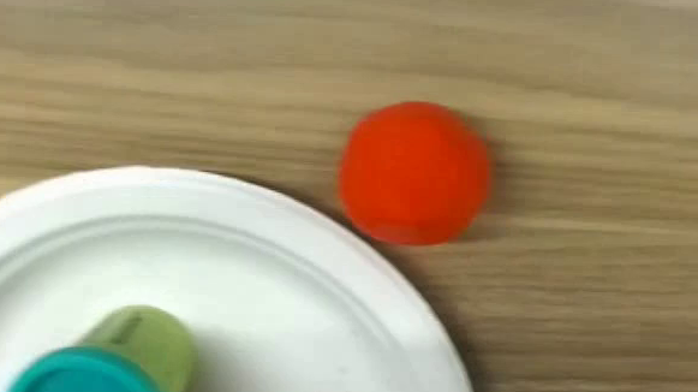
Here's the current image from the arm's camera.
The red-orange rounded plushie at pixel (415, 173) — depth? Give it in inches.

9.7 inches

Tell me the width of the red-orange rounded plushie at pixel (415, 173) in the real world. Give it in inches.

1.7 inches

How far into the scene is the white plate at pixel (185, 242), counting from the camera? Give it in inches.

11.8 inches

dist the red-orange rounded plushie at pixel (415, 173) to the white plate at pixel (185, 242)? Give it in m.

0.096 metres

